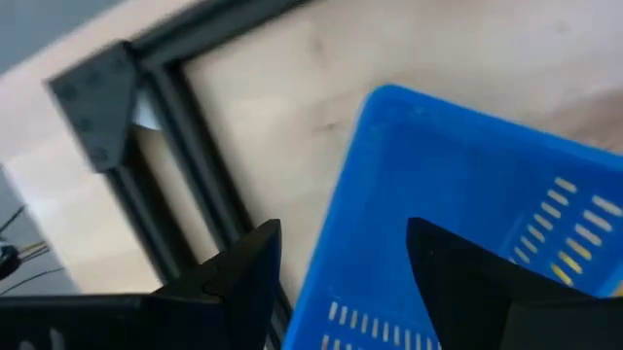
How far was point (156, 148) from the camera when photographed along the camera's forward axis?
0.673ft

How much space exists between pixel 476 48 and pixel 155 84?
7.02 inches

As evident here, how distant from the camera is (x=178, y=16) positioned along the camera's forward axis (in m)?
0.17

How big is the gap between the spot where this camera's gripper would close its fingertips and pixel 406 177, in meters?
0.08

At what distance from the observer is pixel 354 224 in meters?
0.19

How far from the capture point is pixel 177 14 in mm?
172

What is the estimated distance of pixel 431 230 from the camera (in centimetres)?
9.2

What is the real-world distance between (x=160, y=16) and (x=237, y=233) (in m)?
0.14

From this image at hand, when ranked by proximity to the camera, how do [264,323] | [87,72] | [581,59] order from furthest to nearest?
[87,72] > [581,59] > [264,323]

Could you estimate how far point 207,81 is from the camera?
0.19 m

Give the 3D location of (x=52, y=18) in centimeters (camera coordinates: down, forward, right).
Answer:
(-10.0, 19.6, -16.4)

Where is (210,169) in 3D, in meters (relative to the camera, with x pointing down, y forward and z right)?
(-0.005, 0.194, -0.064)

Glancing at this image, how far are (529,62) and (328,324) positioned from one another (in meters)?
0.19

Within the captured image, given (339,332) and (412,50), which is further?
(339,332)

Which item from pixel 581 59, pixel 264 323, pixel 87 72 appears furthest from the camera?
pixel 87 72

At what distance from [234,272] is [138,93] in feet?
0.54

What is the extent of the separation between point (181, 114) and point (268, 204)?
0.247 feet

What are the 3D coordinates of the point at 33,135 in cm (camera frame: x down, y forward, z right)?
(-3.1, 22.3, -20.1)

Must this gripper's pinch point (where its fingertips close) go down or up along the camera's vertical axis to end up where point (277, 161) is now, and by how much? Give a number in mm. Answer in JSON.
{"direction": "up", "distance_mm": 29}

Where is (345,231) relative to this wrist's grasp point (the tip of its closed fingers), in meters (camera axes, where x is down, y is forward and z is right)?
(0.014, 0.087, 0.009)

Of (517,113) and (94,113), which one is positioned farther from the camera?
(94,113)

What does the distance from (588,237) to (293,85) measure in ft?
0.55

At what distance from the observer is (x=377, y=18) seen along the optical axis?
6.30 inches

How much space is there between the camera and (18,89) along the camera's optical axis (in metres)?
0.21

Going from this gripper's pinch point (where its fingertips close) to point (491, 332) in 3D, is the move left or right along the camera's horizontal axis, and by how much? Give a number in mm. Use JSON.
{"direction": "right", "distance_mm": 26}

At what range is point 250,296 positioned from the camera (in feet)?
0.24
